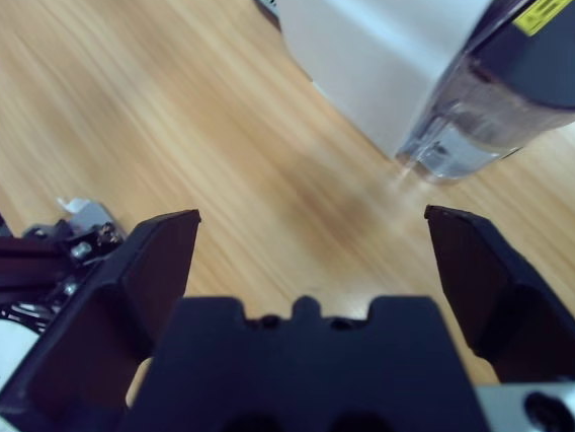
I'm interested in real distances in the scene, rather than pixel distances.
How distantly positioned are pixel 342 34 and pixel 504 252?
203 millimetres

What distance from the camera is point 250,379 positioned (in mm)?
45

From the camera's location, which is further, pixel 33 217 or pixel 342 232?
pixel 33 217

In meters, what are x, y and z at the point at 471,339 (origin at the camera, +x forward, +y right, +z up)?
(0.084, 0.054, -0.036)

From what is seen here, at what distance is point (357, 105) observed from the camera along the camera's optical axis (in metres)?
0.285

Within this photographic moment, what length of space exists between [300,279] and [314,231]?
0.169 ft

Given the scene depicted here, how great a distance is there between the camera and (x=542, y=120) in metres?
0.151

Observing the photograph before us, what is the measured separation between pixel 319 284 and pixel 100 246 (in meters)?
0.224

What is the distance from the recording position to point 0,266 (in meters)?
0.235

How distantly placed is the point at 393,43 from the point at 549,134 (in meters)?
0.233

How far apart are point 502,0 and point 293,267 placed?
0.830 ft

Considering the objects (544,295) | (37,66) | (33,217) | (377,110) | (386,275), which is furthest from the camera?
(37,66)

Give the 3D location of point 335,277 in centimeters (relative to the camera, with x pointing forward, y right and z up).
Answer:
(30.4, 4.9, -6.3)

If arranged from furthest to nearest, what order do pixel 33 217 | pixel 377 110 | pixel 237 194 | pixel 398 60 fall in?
pixel 33 217 > pixel 237 194 > pixel 377 110 > pixel 398 60

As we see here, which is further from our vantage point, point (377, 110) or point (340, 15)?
point (377, 110)

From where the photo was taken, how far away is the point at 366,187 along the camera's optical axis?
1.027 feet

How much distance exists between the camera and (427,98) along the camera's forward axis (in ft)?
0.635

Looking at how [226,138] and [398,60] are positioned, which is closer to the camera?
[398,60]

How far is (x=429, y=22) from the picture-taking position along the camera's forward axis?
0.156 metres

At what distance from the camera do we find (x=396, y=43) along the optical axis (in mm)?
181

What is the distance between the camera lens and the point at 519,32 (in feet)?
0.481

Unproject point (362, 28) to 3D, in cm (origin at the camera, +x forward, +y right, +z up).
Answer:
(19.7, 4.9, 12.1)

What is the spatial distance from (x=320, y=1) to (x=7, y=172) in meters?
0.408
